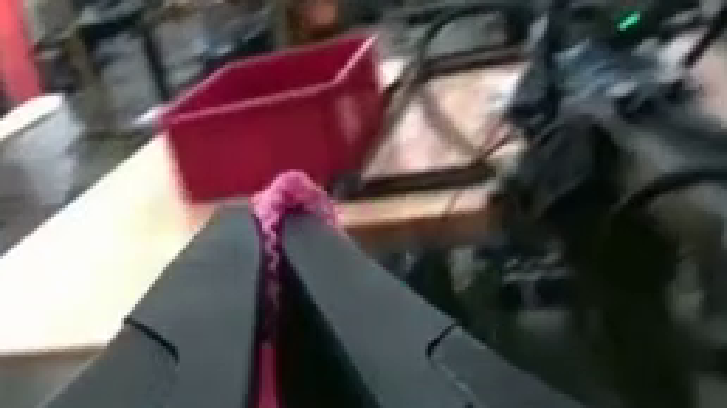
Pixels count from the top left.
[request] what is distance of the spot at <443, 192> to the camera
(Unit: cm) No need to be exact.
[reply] about 176 centimeters
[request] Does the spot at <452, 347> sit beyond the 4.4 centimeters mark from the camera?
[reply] yes
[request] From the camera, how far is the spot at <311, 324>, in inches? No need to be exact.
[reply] about 3 inches
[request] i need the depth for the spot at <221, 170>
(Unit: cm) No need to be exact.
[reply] about 200 centimeters
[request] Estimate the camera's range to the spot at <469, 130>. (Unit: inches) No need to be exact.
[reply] about 80 inches
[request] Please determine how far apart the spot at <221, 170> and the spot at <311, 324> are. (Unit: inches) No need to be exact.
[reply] about 77 inches
